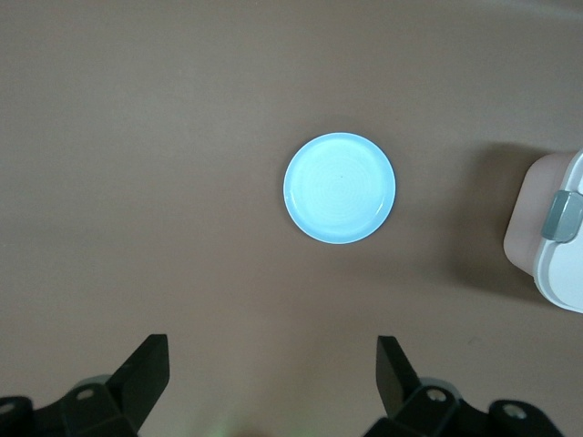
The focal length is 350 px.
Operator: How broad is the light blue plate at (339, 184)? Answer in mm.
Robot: Something like 187 millimetres.
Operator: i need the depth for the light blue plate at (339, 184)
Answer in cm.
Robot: Estimated at 60.3 centimetres.
